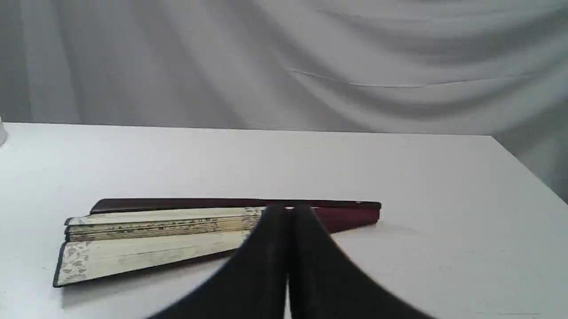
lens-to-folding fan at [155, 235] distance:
43 centimetres.
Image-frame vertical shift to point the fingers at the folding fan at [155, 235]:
Down.
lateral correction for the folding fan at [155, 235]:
Left.
